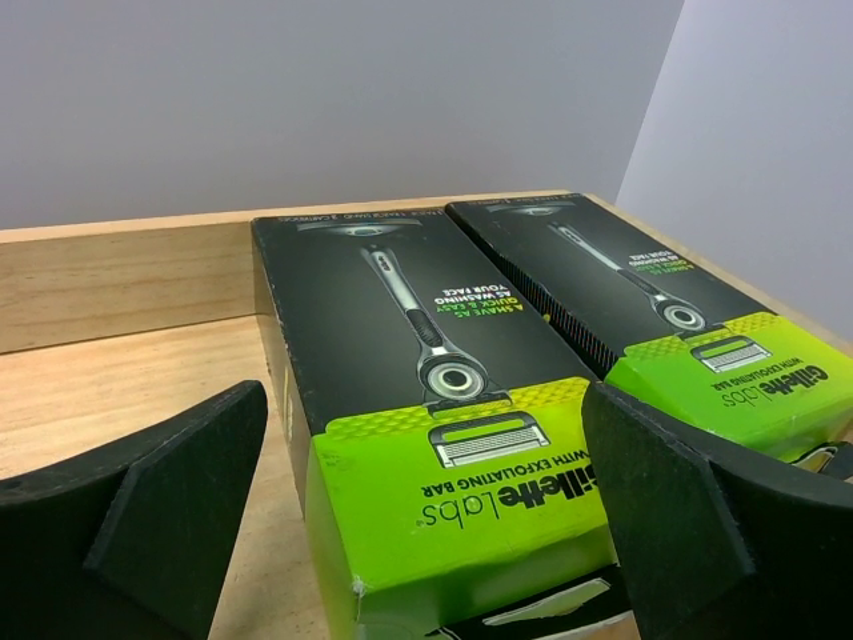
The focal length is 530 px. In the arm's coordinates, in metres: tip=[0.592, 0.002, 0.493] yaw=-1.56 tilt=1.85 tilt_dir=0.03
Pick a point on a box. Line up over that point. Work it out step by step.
Box: pixel (673, 336)
Spot straight below the gripper: (411, 406)
Offset right in the picture: about 0.103 m
Offset up in the picture: about 0.052 m
Picture right, in the arm's axes = (cos(yaw), sin(yaw)) = (cos(-1.56), sin(-1.56)) = (0.011, -1.000)
Picture up, in the arm's axes = (-sin(yaw), cos(yaw)) = (1.000, 0.011)
Move = offset right * picture right + offset up * picture up = 0.103 * (0.011, -1.000) + 0.052 * (1.000, 0.011) = (0.053, -0.102) m
Target = tip + move = (0.592, 0.002) + (0.053, -0.102) = (0.645, -0.100) m
Distance to move = sqrt(0.053^2 + (-0.102)^2) = 0.115 m
Already lined up (within 0.02 m)? 0.115 >= 0.02, so no
